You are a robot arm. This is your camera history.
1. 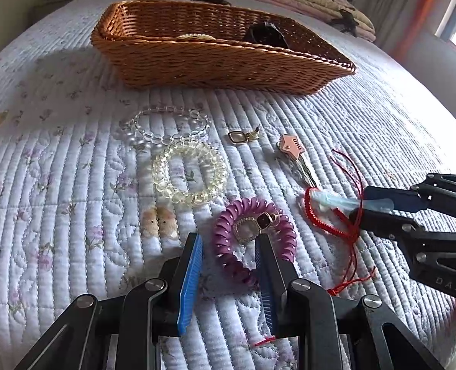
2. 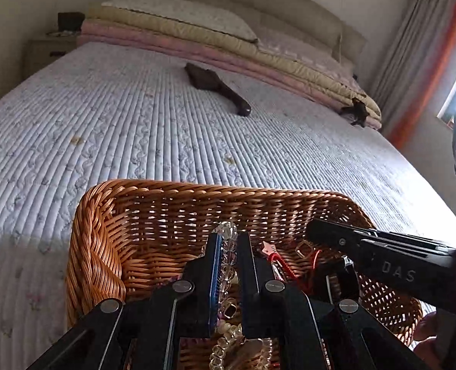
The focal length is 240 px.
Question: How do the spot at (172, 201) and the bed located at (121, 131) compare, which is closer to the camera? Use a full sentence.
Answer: In the depth comparison of the spot at (172, 201) and the bed located at (121, 131), the closer one is the spot at (172, 201).

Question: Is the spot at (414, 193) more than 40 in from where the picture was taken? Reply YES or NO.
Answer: NO.

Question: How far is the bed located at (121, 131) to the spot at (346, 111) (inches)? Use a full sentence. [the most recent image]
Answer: The distance of the bed located at (121, 131) from the spot at (346, 111) is about 47.7 in.

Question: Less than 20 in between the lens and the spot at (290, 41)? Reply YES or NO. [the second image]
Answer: NO.

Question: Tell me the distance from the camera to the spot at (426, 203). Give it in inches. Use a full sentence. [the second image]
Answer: Seen from the camera, the spot at (426, 203) lies at a depth of 25.7 in.

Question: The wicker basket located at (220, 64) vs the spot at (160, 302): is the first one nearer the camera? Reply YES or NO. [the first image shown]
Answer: NO.

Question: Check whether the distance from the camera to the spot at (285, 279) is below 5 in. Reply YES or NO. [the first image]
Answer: YES.

